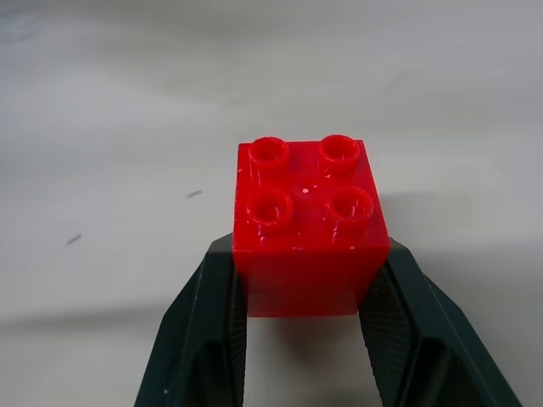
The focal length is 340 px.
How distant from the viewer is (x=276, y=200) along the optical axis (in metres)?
0.069

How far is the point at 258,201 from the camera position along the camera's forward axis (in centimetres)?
6.8

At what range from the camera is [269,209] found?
0.070 m

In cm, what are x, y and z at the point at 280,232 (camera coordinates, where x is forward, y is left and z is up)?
(6.7, -0.2, -0.6)

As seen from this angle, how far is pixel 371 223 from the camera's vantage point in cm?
6.9

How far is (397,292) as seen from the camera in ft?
0.213

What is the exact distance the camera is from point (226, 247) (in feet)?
0.253

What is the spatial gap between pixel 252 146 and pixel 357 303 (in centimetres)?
4.5

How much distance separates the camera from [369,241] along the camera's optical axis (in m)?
0.066

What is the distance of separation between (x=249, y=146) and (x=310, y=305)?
0.041 m

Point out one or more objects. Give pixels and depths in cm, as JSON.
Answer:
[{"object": "studded red cube", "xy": [308, 228], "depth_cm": 6.8}]

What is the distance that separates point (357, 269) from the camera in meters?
0.071

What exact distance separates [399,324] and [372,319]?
0.045 feet

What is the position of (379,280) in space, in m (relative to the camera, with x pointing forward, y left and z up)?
(0.071, -0.023, -0.016)
